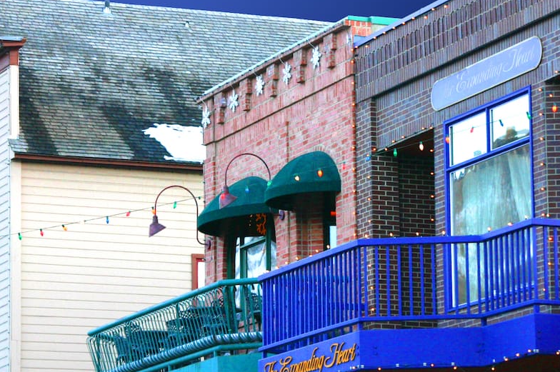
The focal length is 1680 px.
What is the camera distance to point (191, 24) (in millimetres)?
35688

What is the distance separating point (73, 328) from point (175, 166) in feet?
11.5

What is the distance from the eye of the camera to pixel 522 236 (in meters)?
16.4

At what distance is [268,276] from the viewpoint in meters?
19.7

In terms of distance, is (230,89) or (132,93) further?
(132,93)

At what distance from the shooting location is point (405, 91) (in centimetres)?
2005

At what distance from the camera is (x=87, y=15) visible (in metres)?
34.6

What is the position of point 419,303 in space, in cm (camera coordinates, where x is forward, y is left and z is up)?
(1965, -163, -137)

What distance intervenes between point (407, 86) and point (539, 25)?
8.71ft

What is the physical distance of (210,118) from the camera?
2524 cm

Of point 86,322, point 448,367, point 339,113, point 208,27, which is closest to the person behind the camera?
point 448,367

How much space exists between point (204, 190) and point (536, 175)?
859 centimetres

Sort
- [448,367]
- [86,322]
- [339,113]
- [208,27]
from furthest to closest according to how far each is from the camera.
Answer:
1. [208,27]
2. [86,322]
3. [339,113]
4. [448,367]

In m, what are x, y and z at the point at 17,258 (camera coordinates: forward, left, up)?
(29.16, 4.54, -1.26)

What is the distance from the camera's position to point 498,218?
60.1ft

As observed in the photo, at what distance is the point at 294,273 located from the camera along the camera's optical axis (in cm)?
1920

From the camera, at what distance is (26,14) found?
3358 cm

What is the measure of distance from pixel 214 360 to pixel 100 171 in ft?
33.4

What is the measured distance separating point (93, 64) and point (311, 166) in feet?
40.6

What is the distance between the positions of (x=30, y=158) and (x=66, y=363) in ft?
11.9

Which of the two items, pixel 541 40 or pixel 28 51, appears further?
pixel 28 51

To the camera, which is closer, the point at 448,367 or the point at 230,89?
the point at 448,367

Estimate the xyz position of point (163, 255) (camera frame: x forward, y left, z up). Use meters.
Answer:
(30.74, 2.13, -1.26)
